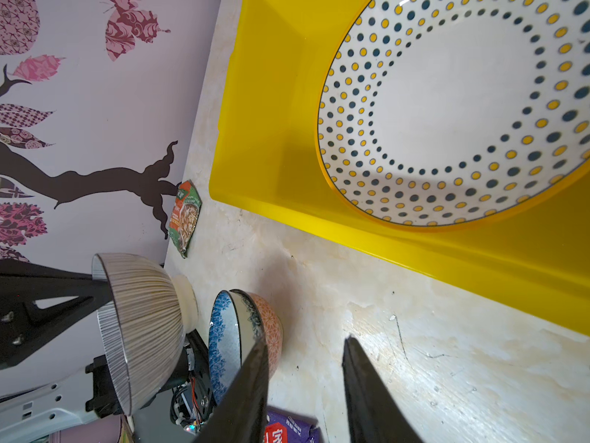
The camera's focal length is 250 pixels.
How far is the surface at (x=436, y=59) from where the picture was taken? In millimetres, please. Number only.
194

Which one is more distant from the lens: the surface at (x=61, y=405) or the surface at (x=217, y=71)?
surface at (x=217, y=71)

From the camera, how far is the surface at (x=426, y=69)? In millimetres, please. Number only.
199

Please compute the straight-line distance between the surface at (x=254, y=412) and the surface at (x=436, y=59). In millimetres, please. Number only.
249

